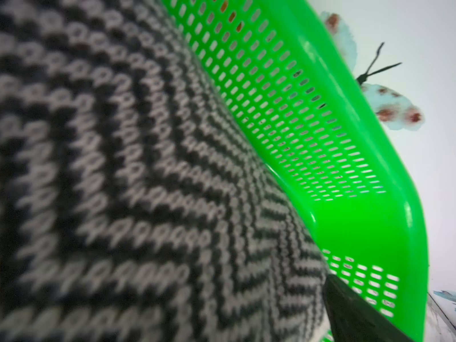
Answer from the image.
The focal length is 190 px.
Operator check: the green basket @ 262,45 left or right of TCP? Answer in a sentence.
Relative to the end effector, the green basket @ 262,45 falls on the right.

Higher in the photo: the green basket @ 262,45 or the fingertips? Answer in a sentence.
The green basket @ 262,45 is higher in the photo.

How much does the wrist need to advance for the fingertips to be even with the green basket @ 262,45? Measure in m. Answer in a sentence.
To be level with the green basket @ 262,45, the gripper must still advance 0.069 meters.

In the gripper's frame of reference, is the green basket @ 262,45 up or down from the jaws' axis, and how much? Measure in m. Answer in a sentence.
In the wrist view, the vertical jog that puts the tool tip in line with the green basket @ 262,45 is 0.100 meters up.

